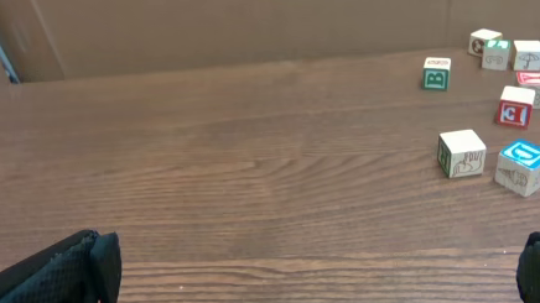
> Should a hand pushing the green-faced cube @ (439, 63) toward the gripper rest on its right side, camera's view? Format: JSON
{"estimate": "yes"}
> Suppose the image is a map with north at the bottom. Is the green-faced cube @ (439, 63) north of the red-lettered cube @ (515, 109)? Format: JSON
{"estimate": "no"}
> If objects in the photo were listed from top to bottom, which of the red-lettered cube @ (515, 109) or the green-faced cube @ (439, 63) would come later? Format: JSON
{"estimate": "the red-lettered cube"}
